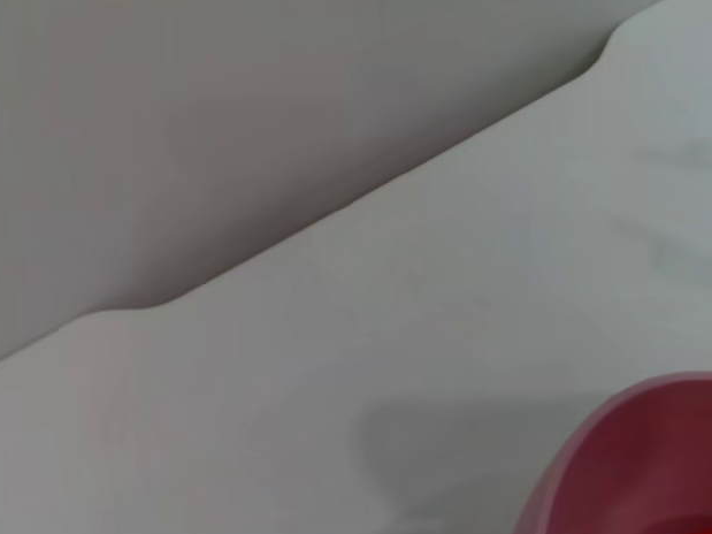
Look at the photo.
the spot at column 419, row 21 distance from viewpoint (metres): 0.405
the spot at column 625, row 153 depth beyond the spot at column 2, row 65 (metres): 0.130
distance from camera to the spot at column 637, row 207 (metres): 0.403
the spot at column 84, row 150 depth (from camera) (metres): 0.348
